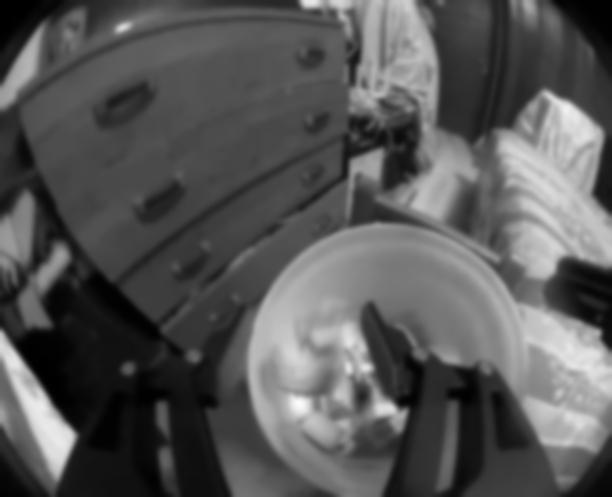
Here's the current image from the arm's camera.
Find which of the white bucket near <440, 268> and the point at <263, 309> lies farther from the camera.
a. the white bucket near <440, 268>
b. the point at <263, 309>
a.

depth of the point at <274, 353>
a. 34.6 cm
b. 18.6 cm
b.

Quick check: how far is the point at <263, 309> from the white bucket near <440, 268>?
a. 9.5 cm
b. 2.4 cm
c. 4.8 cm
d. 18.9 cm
d.

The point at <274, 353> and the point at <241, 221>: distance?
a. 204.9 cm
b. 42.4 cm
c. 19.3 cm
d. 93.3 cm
b.

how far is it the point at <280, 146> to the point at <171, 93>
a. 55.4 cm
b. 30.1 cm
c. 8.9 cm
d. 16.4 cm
b.

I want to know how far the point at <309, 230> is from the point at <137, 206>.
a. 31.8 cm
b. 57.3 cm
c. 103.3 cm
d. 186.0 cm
b.

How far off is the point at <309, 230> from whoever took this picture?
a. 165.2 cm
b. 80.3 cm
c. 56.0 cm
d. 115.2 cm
b.

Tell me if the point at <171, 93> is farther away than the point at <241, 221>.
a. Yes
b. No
b.

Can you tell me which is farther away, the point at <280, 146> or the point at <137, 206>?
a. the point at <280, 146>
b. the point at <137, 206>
a.

